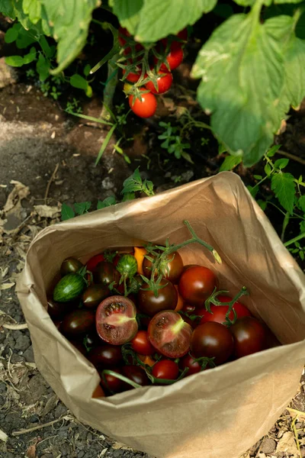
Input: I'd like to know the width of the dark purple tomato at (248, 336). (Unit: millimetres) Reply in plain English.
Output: It measures about 41 millimeters.
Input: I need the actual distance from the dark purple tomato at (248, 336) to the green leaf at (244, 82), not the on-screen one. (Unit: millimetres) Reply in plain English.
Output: The distance is about 294 millimeters.
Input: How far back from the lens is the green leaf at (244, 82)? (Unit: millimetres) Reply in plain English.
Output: Roughly 633 millimeters from the viewpoint.
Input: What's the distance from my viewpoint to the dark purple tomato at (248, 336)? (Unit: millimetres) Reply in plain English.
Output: It's 818 millimeters away.
